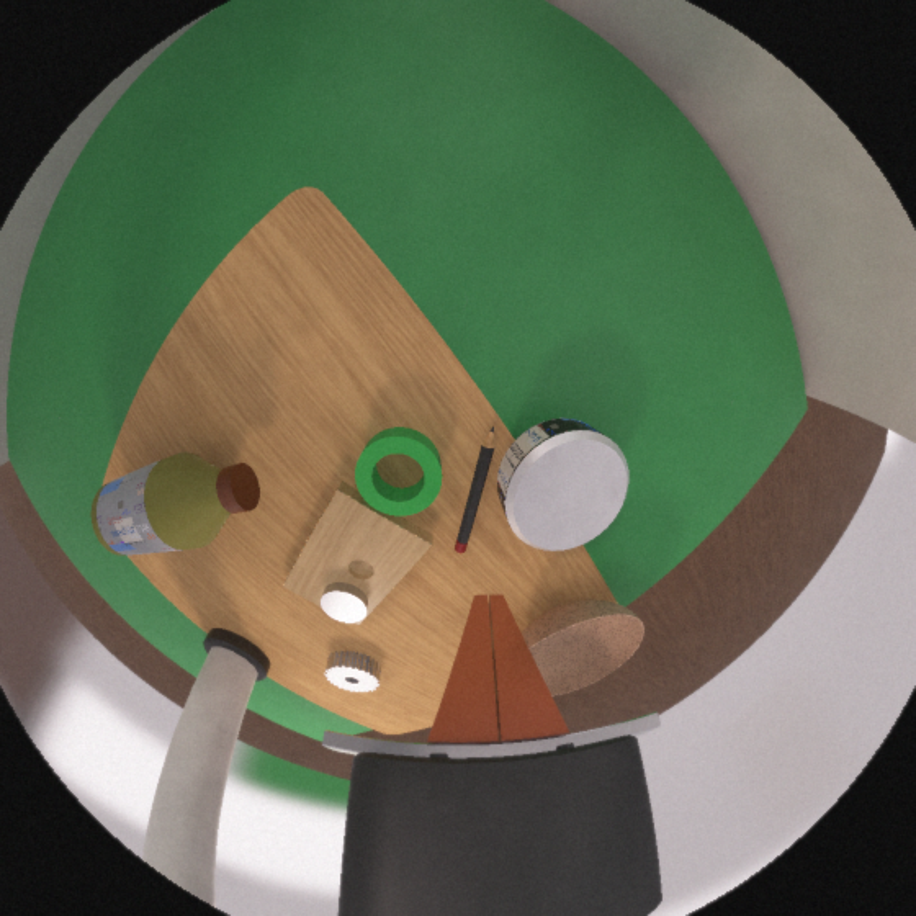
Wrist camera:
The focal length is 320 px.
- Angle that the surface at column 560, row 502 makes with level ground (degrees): 0 degrees
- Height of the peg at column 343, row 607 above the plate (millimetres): 10 mm
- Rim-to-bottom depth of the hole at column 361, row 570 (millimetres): 5 mm
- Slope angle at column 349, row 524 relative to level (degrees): 0 degrees
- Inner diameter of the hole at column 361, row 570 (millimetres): 20 mm
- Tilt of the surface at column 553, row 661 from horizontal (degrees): 45 degrees
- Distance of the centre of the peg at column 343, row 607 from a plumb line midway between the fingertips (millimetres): 133 mm
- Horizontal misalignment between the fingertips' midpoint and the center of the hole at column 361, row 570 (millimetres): 97 mm
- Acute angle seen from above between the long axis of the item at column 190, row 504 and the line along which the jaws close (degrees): 10 degrees
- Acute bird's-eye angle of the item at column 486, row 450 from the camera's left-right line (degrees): 78 degrees
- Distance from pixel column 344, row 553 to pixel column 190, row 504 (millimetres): 113 mm
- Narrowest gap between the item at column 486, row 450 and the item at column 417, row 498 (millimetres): 21 mm
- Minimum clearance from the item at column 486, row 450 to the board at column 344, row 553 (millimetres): 17 mm
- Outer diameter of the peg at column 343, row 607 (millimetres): 37 mm
